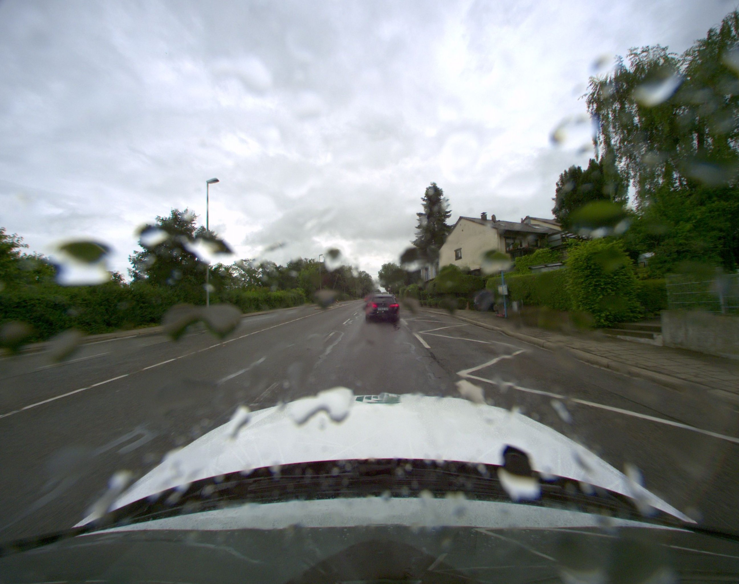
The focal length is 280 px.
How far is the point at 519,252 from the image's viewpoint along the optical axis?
25.6 meters

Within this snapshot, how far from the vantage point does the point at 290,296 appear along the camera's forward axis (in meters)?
42.0

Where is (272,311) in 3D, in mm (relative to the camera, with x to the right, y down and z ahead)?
(-11361, 2286, 30836)

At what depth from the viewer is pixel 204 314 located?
2185 cm

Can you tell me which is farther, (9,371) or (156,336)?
(156,336)

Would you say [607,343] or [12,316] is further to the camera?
[12,316]

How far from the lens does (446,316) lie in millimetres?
17410

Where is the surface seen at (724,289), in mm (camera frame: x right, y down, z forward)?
(7114, -25, 5630)

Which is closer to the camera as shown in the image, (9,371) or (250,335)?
(9,371)

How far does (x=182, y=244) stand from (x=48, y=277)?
6.63 meters

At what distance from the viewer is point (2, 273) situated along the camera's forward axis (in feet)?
37.2

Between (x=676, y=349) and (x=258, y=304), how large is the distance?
32342 millimetres

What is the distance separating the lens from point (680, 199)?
12774mm

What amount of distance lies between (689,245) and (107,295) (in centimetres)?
2556

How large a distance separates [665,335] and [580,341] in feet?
5.19

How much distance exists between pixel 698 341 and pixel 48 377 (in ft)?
43.3

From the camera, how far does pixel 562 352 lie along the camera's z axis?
6872 mm

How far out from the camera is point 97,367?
637 cm

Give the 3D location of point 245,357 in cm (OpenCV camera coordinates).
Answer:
(-319, 162, 681)

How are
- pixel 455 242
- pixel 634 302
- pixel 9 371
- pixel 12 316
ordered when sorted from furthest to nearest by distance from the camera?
pixel 455 242
pixel 12 316
pixel 634 302
pixel 9 371

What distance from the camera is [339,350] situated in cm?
747

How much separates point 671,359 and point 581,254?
430 cm

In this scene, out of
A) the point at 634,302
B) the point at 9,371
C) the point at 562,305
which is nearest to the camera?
the point at 9,371
